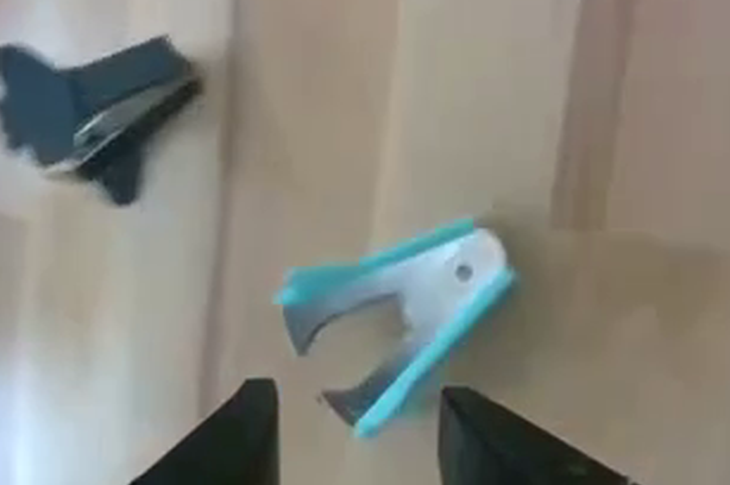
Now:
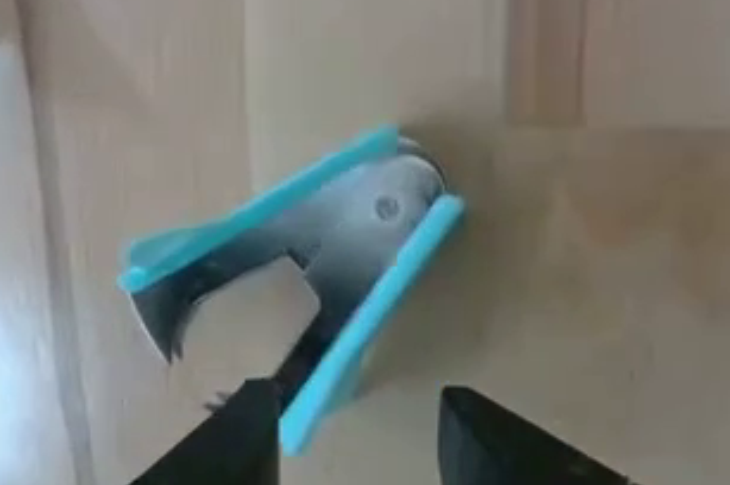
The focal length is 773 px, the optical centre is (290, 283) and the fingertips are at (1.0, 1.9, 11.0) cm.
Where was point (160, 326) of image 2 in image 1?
[301, 332]
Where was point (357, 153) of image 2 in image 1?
[450, 232]
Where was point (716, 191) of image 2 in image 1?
[686, 294]
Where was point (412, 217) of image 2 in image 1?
[478, 281]
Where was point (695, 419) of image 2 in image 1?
[661, 458]
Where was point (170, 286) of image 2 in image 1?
[313, 305]
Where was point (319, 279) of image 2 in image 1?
[411, 314]
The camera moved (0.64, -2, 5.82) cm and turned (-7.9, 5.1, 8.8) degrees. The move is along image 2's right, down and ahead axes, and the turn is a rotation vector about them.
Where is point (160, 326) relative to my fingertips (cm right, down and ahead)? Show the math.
Match in image 1: (301, 332)
Lens distortion: small
With the camera's turn undone = (301, 332) rotated by (7.9, -5.1, -8.8) degrees = (231, 229)
Disparity in y = 229 − 326 = -97 px
Pixels from centre = 229 − 283 = -54 px
Depth = (focal length × move down − pixels from centre × move ahead) ÷ disparity = (773 × (-2) − (-54) × 5.82) ÷ (-97) = (-1546 − (-314.28)) ÷ (-97) = -1231.72 ÷ (-97) = 12.7 cm
Right of the camera = (x − centre x) × depth ÷ focal length = (160 − 290) × 12.7 ÷ 773 = -2.1 cm
Down from the camera = (y − centre y) × depth ÷ focal length = (326 − 283) × 12.7 ÷ 773 = 0.7 cm
From the fingertips = (right, down, depth) − fingertips = (-2.1, 0.7, 12.7) − (1.0, 1.9, 11.0) = (-3.1, -1.2, 1.7) cm
If I closed now, would that point be between the fingertips? no
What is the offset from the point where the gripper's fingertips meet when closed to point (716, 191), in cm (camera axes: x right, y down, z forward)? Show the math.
Match in image 1: (686, 294)
Lens distortion: small
With the camera's turn undone = (686, 294) rotated by (7.9, -5.1, -8.8) degrees = (596, 135)
Disparity in x = 596 − 716 = -120 px
Pixels from centre = 596 − 290 = 306 px
Depth = (focal length × move right − pixels from centre × move ahead) ÷ disparity = (773 × 0.64 − 306 × 5.82) ÷ (-120) = (494.72 − 1780.92) ÷ (-120) = -1286.2 ÷ (-120) = 10.7 cm
Right of the camera = (x − centre x) × depth ÷ focal length = (716 − 290) × 10.7 ÷ 773 = 5.9 cm
Down from the camera = (y − centre y) × depth ÷ focal length = (191 − 283) × 10.7 ÷ 773 = -1.3 cm
From the fingertips = (right, down, depth) − fingertips = (5.9, -1.3, 10.7) − (1.0, 1.9, 11.0) = (4.9, -3.2, -0.3) cm
If I closed now, would that point be between the fingertips? no
